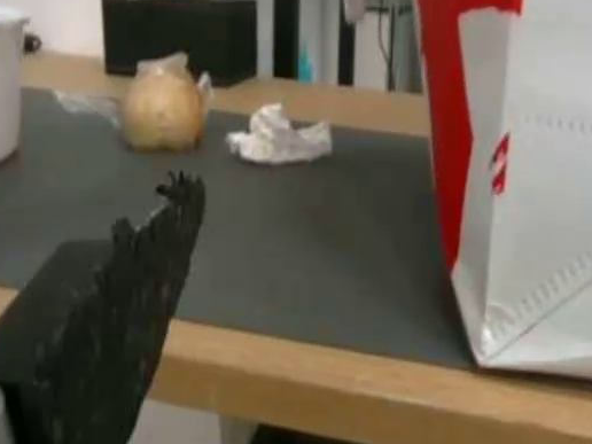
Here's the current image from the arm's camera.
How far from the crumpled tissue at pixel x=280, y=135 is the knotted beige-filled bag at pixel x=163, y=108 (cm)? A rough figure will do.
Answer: ~12 cm
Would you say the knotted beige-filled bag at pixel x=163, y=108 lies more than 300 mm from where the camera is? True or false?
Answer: true
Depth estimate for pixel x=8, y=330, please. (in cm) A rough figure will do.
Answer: ~9 cm
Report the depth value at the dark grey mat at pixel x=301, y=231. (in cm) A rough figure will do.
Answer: ~41 cm
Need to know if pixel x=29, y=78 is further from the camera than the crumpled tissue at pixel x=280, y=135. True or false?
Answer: true
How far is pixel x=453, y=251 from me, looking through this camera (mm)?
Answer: ~291 mm
